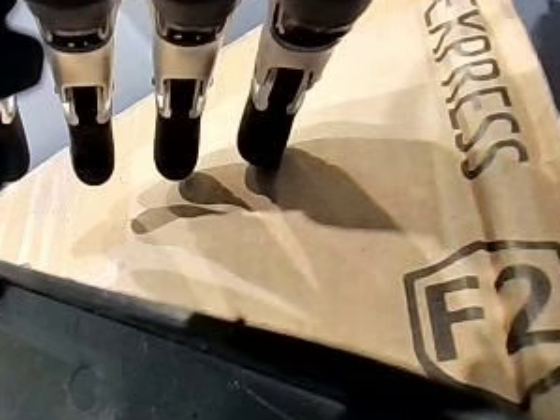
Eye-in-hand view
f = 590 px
- What distance separates the spot at pixel <251, 120> from the spot at pixel <105, 257>?
[A] 2.9 centimetres [B] 0.6 centimetres [C] 1.3 centimetres [D] 6.2 centimetres
- D
- What distance separates the spot at pixel <442, 284> from the spot at pixel <386, 312>?
- 1.2 centimetres.
- What distance separates the spot at pixel <188, 180> from the spot at pixel <407, 284>?
[A] 12.8 centimetres [B] 7.4 centimetres
- B
- Please tell me the depth of the spot at pixel <386, 312> as seen from the camera.
[A] 48.7 centimetres [B] 25.0 centimetres [C] 12.8 centimetres [D] 95.2 centimetres
- C
- Compared with the spot at pixel <188, 180>, is the spot at pixel <87, 351> closer to the camera?
[A] Yes [B] No
- A
- From where this photo was taken, how far away is the spot at pixel <251, 120>?
[A] 14.9 centimetres [B] 7.1 centimetres
- A
- What depth would a depth sensor at the camera report for the spot at pixel <407, 284>?
[A] 18.9 centimetres [B] 13.0 centimetres
- B
